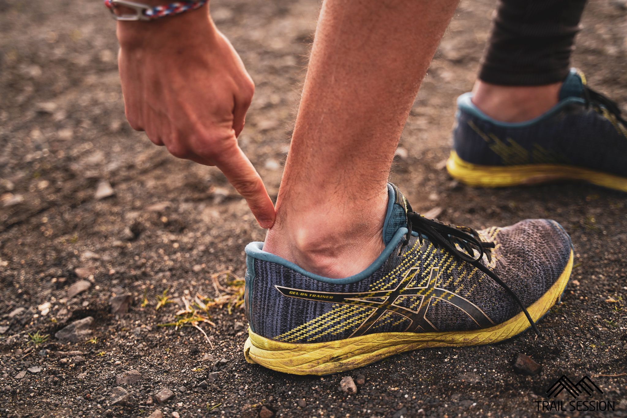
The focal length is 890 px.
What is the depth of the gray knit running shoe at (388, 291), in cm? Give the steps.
Edges: (245, 304), (572, 242)
Actual size across the line of sight ≈ 26.1 cm
Size in pixels = sqrt((572 - 245)^2 + (304 - 242)^2) = 333 px
Depth = focal length * actual size / size in pixels = 890 * 26.1 / 333 = 69.8 cm
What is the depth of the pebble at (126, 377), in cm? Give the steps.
Edges: (115, 380), (141, 375)
Actual size across the line of sight ≈ 2.1 cm
Size in pixels = sqrt((141 - 115)^2 + (380 - 375)^2) = 26 px
Depth = focal length * actual size / size in pixels = 890 * 2.1 / 26 = 71.9 cm
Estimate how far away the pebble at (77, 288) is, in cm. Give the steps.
Edges: (66, 294), (90, 282)
Actual size across the line of sight ≈ 2.4 cm
Size in pixels = sqrt((90 - 66)^2 + (294 - 282)^2) = 27 px
Depth = focal length * actual size / size in pixels = 890 * 2.4 / 27 = 79.1 cm
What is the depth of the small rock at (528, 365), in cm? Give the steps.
Edges: (515, 361), (540, 371)
Actual size across the line of sight ≈ 2.1 cm
Size in pixels = sqrt((540 - 515)^2 + (371 - 361)^2) = 27 px
Depth = focal length * actual size / size in pixels = 890 * 2.1 / 27 = 69.2 cm
